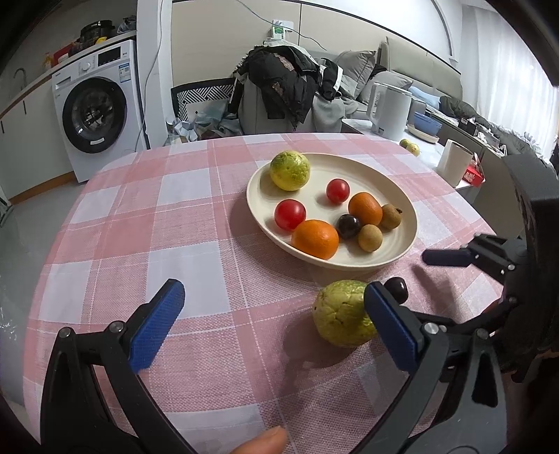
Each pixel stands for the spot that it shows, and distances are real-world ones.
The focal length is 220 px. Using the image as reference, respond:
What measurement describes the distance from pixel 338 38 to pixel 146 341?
2.20 metres

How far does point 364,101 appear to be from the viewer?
1257 mm

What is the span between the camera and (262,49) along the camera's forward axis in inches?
35.17

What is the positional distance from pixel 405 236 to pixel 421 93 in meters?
2.23

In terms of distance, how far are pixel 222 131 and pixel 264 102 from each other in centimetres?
57.9

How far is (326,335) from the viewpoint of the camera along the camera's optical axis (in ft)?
0.39

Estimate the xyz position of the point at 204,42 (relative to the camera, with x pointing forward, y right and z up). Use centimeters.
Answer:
(117.0, -53.2, 135.4)

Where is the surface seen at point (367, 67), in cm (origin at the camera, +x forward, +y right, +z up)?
(113.5, 66.1, 106.1)

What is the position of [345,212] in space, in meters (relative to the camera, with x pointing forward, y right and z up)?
(0.243, 0.085, 0.006)

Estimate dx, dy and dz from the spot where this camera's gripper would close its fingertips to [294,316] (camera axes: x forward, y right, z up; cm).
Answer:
(2.5, 1.7, -4.2)

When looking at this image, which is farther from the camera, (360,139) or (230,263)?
(360,139)

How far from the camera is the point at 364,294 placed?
0.11m

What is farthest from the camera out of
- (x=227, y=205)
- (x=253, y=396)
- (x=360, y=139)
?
(x=360, y=139)

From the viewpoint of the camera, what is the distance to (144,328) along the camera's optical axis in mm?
66

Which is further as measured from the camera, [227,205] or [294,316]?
[227,205]

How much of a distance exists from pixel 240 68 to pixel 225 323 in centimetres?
117.1

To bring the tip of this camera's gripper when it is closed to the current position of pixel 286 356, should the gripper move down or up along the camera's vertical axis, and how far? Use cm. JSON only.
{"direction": "down", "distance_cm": 6.4}

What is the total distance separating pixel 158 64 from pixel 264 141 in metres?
1.04

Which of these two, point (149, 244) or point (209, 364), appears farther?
point (149, 244)

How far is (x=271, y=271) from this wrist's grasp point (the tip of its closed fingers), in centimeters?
5.7

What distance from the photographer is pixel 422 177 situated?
1.117 ft

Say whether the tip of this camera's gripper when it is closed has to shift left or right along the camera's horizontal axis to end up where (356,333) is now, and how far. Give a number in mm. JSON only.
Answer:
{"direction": "right", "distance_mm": 51}

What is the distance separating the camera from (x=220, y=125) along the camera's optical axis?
145.2 cm

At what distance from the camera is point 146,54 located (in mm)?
759

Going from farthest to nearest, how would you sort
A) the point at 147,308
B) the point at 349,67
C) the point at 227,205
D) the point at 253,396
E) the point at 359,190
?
the point at 349,67 → the point at 359,190 → the point at 227,205 → the point at 253,396 → the point at 147,308

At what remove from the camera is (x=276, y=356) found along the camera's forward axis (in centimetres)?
13.1

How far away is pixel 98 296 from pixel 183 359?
4.24 inches
